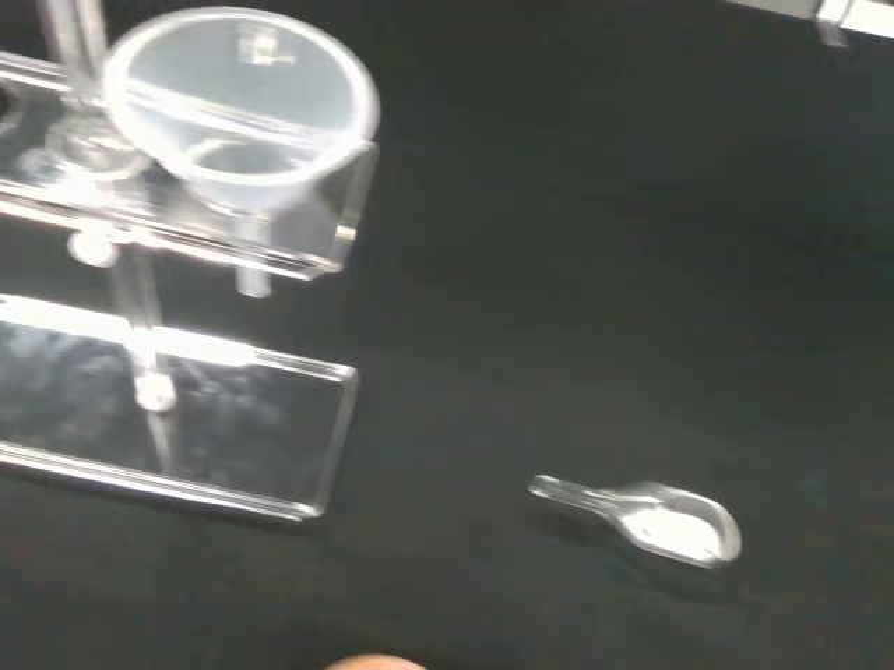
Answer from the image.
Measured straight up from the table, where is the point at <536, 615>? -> 0.0 centimetres
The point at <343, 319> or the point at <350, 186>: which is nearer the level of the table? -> The point at <343, 319>
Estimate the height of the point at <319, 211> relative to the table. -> 17.7 centimetres
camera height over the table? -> 40.3 centimetres
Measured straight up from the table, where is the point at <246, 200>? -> 19.1 centimetres
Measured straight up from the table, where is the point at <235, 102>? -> 19.0 centimetres
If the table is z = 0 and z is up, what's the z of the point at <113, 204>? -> 17.3 centimetres
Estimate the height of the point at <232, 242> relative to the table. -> 17.3 centimetres
